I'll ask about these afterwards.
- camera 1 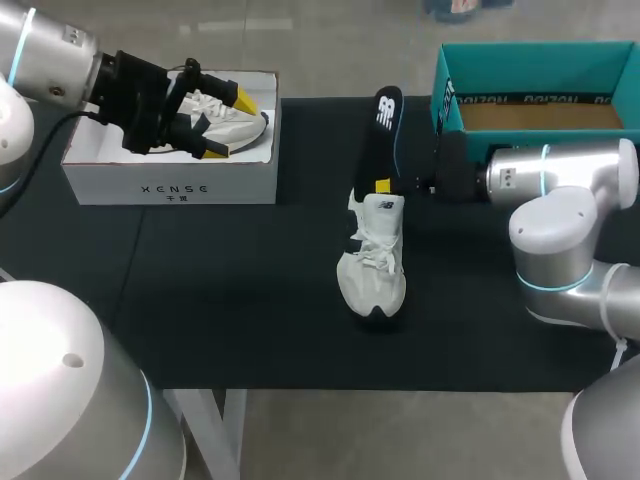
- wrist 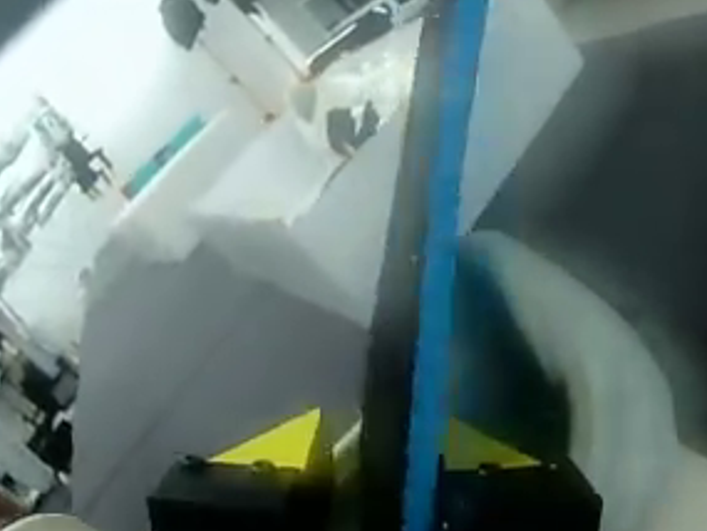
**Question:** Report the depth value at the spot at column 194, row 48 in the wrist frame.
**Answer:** 14.1 ft.

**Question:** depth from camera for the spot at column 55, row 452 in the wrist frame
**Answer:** 6.5 ft.

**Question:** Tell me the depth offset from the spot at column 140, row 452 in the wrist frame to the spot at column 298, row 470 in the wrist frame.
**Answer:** -1.3 ft.

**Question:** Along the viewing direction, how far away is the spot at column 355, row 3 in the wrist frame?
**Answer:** 15.6 ft.

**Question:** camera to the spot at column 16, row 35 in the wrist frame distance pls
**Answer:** 11.8 ft.

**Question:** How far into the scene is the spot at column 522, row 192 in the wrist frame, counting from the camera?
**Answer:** 1.1 ft.

